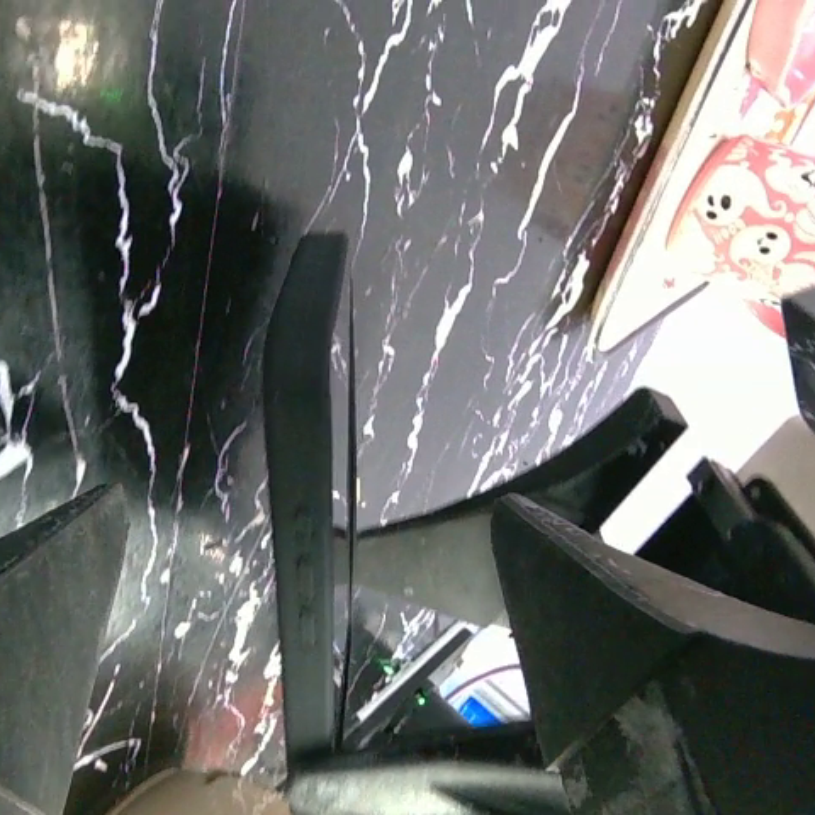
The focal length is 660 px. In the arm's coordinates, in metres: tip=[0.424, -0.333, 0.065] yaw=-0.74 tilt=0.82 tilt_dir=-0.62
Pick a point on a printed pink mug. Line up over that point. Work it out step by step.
Printed pink mug: pixel (766, 196)
Spot straight below the gripper: (179, 399)
Offset right in the picture ~ 0.362 m
Offset up in the picture ~ -0.051 m, after correcting for the viewing angle (in raw pixels, the point is above the landing spot)
Picture right, in the arm's axes = (cos(yaw), sin(yaw)) = (cos(-0.74), sin(-0.74)) = (0.738, -0.674)
Picture up, in the arm's axes = (-sin(yaw), cos(yaw)) = (0.674, 0.738)
Move = offset right * picture right + offset up * picture up = 0.362 * (0.738, -0.674) + (-0.051) * (0.674, 0.738) = (0.233, -0.282) m
New position = tip + move = (0.424, -0.333) + (0.233, -0.282) = (0.657, -0.615) m
Distance to move = sqrt(0.233**2 + (-0.282)**2) = 0.366 m
Lined up before moving (within 0.02 m)? 0.366 >= 0.02, so no
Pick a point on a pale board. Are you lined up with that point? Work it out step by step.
Pale board: pixel (647, 281)
Spot straight below the gripper: (179, 399)
Offset right in the picture ~ 0.353 m
Offset up in the picture ~ -0.122 m, after correcting for the viewing angle (in raw pixels, the point is above the landing spot)
Picture right, in the arm's axes = (cos(yaw), sin(yaw)) = (cos(-0.74), sin(-0.74)) = (0.738, -0.674)
Picture up, in the arm's axes = (-sin(yaw), cos(yaw)) = (0.674, 0.738)
Move = offset right * picture right + offset up * picture up = 0.353 * (0.738, -0.674) + (-0.122) * (0.674, 0.738) = (0.178, -0.328) m
New position = tip + move = (0.424, -0.333) + (0.178, -0.328) = (0.602, -0.661) m
Distance to move = sqrt(0.178**2 + (-0.328)**2) = 0.373 m
Lined up (within 0.02 m)? 0.373 >= 0.02, so no
